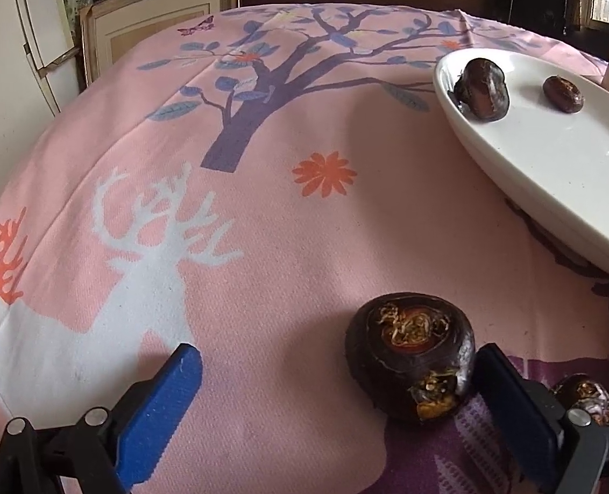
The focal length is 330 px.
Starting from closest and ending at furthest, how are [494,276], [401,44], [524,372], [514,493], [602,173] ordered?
[514,493] → [524,372] → [494,276] → [602,173] → [401,44]

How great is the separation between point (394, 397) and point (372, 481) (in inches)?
1.21

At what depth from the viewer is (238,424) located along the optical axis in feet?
0.326

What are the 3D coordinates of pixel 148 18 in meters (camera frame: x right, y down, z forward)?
(-0.557, -0.777, 0.840)

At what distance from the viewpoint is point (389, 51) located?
285mm

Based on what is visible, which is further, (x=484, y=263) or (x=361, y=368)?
(x=484, y=263)

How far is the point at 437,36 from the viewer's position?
1.027ft

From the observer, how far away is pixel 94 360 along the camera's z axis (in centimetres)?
11.2

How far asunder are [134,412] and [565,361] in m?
0.153

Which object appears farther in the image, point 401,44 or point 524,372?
point 401,44

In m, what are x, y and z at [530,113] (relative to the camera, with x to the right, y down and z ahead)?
(0.171, -0.106, 0.197)

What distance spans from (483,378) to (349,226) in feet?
0.280

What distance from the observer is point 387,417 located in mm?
97

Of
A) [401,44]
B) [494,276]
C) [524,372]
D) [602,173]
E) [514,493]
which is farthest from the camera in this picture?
[401,44]

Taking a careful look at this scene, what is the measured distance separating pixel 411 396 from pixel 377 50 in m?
0.319

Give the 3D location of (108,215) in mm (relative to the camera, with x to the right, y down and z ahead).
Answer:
(-108, -17, 158)

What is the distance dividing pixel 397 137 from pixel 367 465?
6.69 inches

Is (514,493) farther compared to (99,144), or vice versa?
(99,144)

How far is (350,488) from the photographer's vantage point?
8.4 centimetres

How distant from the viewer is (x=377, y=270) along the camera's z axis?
0.132 meters

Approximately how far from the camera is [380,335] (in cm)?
9.8

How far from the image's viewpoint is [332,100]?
0.214m

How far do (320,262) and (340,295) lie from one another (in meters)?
0.018
